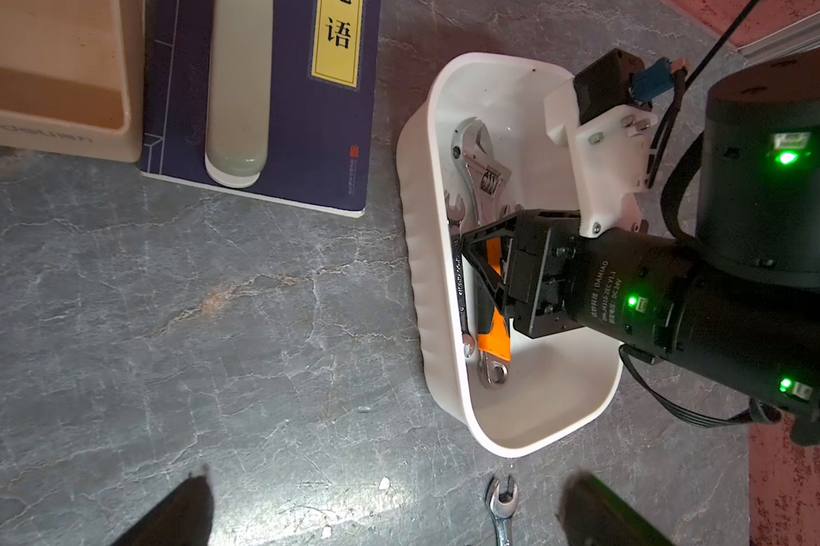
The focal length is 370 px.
fingers to the white box at (423,299) forward along the approach axis: 0.166 meters
the white box at (423,299) offset from gripper (L/R): right: 0.025 meters
